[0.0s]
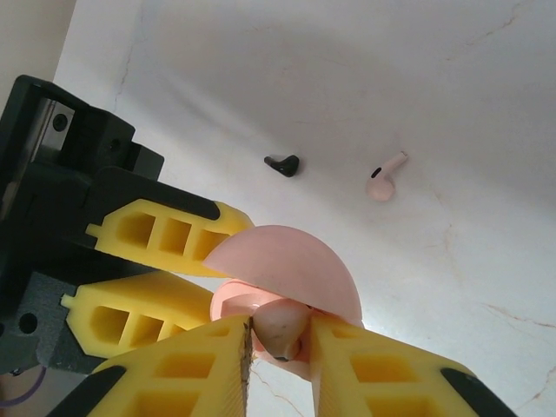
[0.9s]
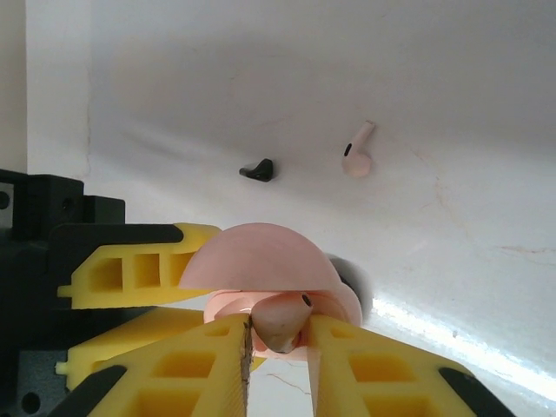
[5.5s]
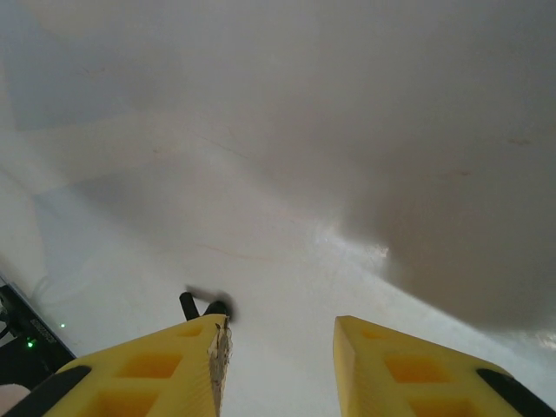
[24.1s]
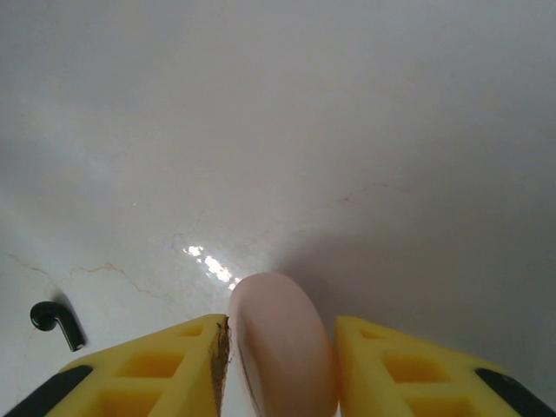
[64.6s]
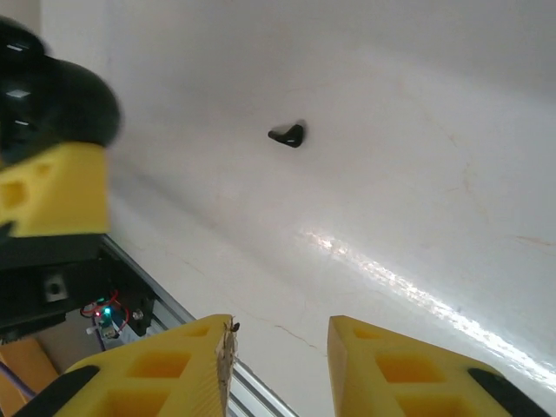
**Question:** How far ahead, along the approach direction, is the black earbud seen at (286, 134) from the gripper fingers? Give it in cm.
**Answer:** 17.3

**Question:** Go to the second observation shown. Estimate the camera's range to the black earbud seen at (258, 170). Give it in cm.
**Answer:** 23.9

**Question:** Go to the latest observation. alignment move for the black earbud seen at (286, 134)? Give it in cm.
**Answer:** 0.5 to the right / 1.0 up

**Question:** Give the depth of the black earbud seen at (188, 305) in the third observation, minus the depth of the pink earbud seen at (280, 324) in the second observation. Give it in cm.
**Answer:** 7.8

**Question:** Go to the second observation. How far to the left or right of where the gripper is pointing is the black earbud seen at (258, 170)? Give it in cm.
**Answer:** 1.5 to the left

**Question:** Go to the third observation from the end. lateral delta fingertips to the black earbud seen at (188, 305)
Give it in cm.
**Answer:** 4.4 to the left

